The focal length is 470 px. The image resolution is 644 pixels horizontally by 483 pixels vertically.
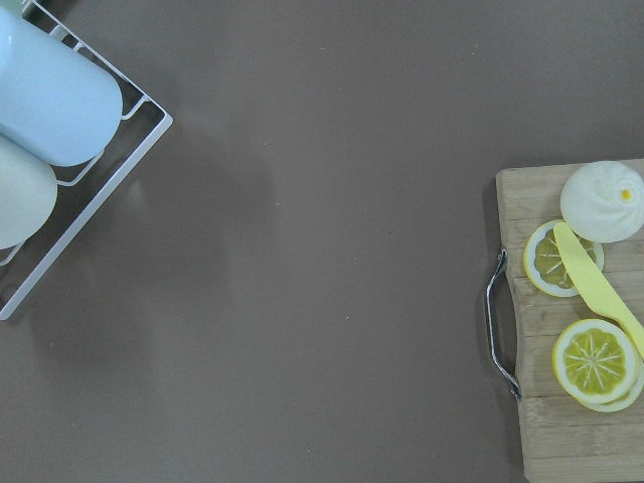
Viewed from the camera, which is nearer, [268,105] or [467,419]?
[467,419]

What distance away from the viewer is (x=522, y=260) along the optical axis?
347 millimetres

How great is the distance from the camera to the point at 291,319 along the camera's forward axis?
14.60 inches

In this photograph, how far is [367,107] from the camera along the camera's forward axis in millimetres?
388

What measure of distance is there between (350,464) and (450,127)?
27.7 centimetres

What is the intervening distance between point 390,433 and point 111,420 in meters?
0.218

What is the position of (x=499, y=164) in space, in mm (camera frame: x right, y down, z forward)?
(143, -64, 378)

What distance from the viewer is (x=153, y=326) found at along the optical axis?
1.237 ft

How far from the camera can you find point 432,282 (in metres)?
0.370

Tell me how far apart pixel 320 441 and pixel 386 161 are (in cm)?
22.6

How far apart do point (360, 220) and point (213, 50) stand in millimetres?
194

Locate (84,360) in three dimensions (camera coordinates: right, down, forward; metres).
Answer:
(-0.191, 0.094, 0.375)

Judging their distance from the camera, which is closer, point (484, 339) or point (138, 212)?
point (484, 339)

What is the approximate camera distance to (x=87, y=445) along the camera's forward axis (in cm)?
36.4

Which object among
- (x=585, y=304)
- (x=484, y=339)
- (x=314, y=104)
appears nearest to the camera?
(x=585, y=304)

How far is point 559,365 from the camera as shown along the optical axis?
1.078ft

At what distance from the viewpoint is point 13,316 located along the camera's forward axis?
384mm

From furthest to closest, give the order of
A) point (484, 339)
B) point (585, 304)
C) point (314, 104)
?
1. point (314, 104)
2. point (484, 339)
3. point (585, 304)

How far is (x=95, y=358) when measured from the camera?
37.5cm

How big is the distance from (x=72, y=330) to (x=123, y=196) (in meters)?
0.117

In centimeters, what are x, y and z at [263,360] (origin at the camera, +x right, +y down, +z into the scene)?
(-4.7, 9.2, 36.8)

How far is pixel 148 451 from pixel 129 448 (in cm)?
1.5

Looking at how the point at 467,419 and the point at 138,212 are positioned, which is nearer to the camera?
the point at 467,419
